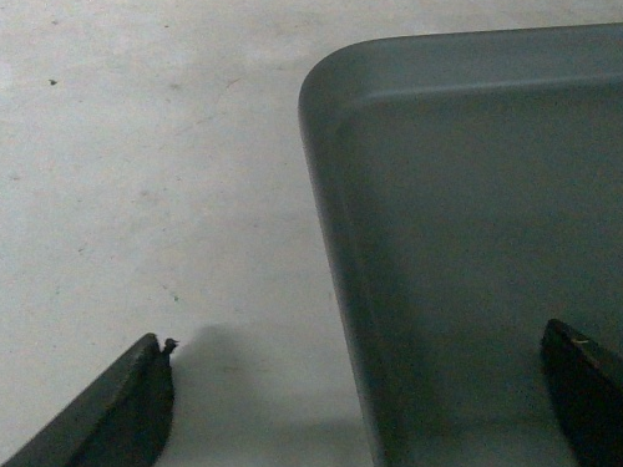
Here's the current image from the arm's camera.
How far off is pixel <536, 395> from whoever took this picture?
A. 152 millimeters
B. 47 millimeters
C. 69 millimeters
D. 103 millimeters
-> D
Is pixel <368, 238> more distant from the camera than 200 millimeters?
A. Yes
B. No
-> B
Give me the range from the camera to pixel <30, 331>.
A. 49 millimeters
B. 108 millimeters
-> B
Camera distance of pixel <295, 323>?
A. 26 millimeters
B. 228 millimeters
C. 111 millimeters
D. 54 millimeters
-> C
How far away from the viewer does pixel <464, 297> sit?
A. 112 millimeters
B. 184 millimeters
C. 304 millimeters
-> A
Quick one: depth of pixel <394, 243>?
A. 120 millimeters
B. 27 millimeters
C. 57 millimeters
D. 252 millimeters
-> A
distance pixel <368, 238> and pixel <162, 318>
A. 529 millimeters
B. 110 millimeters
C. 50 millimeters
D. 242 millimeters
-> C
